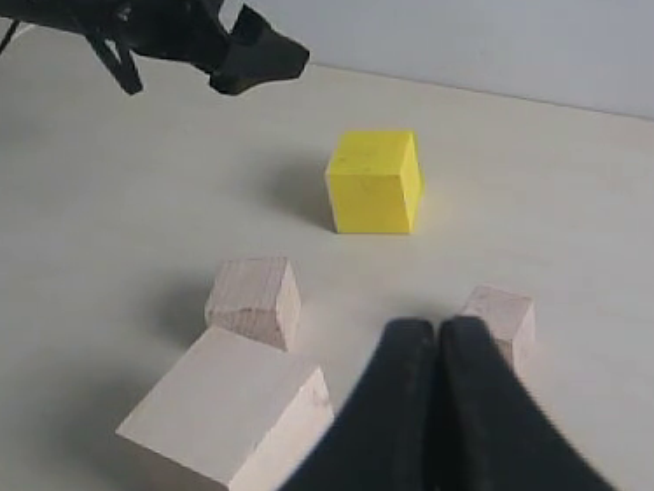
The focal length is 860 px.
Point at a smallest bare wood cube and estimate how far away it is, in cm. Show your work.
Pixel: (256, 297)
Opposite edges: (215, 282), (300, 309)
Size in the image = sqrt((300 - 215)**2 + (309 - 282)**2) = 89 px
Physical size ~ 6.2 cm
Depth = focal length * physical size / size in the image = 860 * 6.2 / 89 = 59.9 cm
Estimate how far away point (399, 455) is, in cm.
8.2
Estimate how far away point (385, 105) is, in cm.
81.7
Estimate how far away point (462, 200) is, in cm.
69.7
